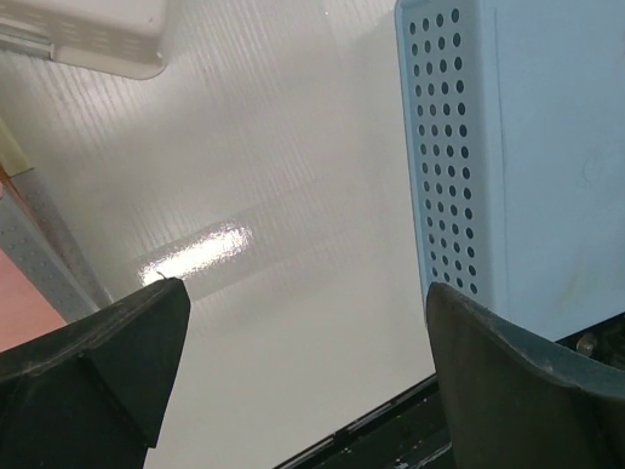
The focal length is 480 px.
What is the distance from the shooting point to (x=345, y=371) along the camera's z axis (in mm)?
407

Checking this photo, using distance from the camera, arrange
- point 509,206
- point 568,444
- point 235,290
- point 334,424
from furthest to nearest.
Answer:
point 334,424
point 235,290
point 509,206
point 568,444

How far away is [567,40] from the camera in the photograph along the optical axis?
1.010ft

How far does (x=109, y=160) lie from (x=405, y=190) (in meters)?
0.222

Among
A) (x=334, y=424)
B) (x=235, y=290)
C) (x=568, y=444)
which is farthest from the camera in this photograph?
(x=334, y=424)

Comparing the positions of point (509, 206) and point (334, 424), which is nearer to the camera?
point (509, 206)

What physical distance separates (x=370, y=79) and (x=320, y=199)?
0.097 metres

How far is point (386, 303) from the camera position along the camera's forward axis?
15.97 inches

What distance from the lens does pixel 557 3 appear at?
29.9 cm

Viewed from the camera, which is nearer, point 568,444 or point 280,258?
point 568,444

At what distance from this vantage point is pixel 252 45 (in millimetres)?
320

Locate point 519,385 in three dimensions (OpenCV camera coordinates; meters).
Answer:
(0.034, 0.025, 0.077)

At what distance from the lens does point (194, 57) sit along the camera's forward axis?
1.015 feet

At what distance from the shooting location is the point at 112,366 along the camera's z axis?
0.098 m

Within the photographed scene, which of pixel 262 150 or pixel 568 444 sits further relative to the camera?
pixel 262 150

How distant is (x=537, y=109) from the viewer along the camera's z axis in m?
0.312

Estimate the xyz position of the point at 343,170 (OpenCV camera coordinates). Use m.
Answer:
(0.024, -0.049, 0.364)

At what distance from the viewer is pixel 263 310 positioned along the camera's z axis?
1.204 feet

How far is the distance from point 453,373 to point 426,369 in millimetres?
343

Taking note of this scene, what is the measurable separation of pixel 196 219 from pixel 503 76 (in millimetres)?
224

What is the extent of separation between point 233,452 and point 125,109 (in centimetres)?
27.6

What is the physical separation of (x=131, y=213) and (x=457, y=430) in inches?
10.41

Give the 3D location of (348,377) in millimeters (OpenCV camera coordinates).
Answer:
(31, 124, 409)
